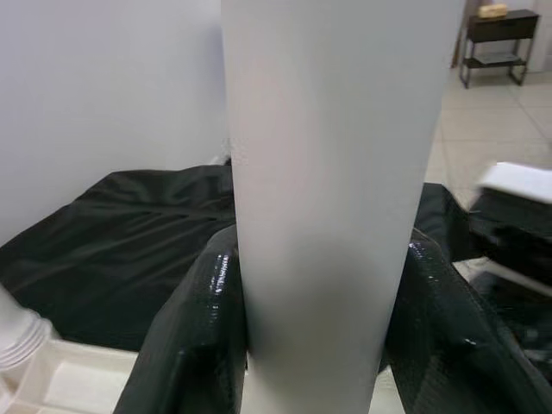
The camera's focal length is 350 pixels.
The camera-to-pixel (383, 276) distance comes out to 6 centimeters.
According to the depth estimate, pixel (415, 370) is 6 centimeters from the camera.
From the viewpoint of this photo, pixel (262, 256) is 6 centimeters away.
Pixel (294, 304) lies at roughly 6 centimeters from the camera.
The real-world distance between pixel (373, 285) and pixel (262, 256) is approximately 2 centimeters.
